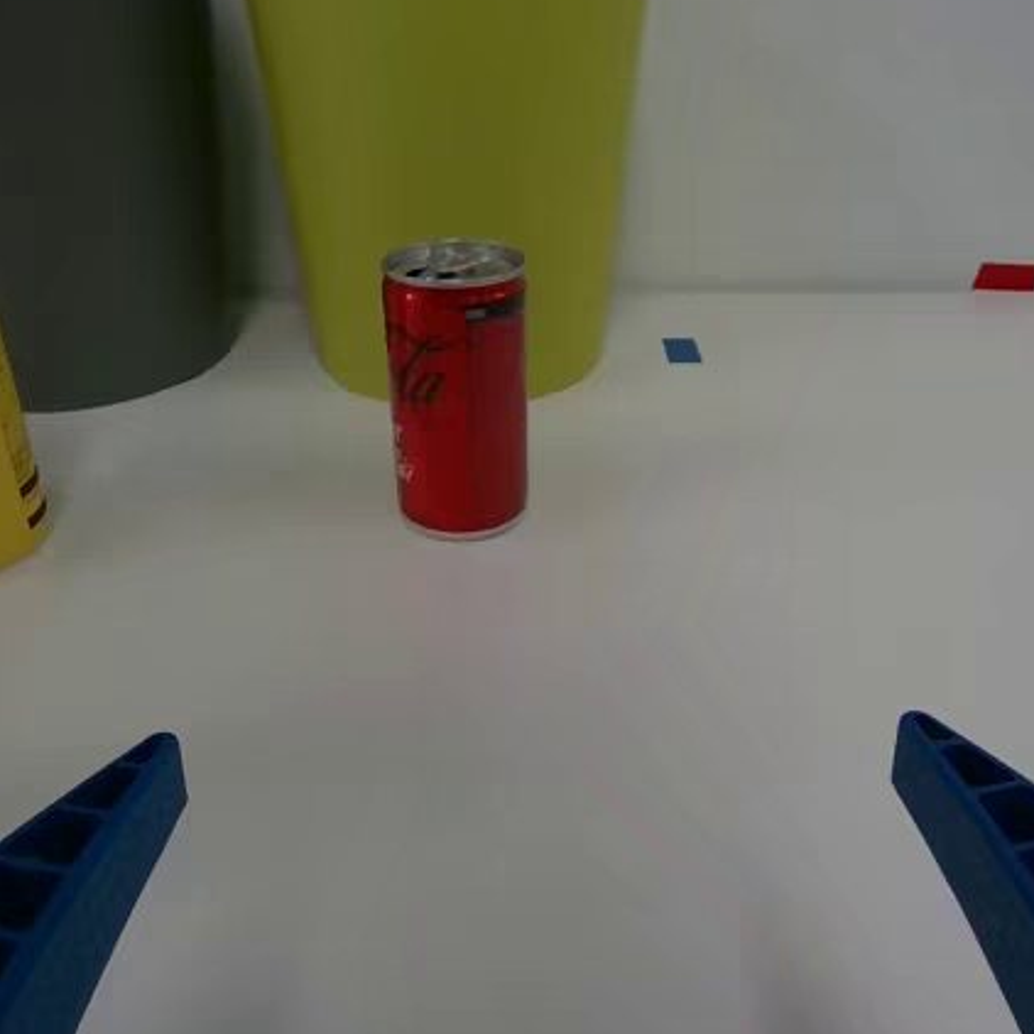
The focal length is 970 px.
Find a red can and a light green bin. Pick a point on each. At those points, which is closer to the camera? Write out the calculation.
Red can: at (454, 390), depth ≈ 34.1 cm
Light green bin: at (434, 121), depth ≈ 40.3 cm
Depths: 34.1 < 40.3
Answer: red can
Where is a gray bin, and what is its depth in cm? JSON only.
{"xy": [79, 140], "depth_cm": 41.7}
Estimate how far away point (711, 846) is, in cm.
24.8
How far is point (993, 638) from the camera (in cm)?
32.4
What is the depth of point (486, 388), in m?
0.34
